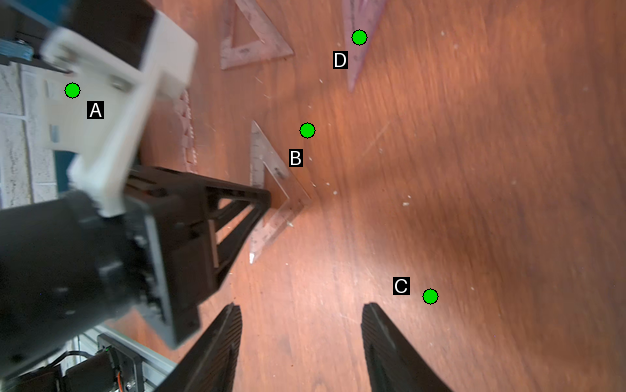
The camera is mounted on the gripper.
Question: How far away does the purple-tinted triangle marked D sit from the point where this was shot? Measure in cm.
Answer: 13.3 cm.

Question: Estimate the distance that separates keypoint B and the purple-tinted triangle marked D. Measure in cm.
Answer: 6.1 cm.

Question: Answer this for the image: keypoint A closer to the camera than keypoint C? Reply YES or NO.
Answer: YES.

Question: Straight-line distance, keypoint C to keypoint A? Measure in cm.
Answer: 19.2 cm.

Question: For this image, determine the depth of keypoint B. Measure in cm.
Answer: 15.7 cm.

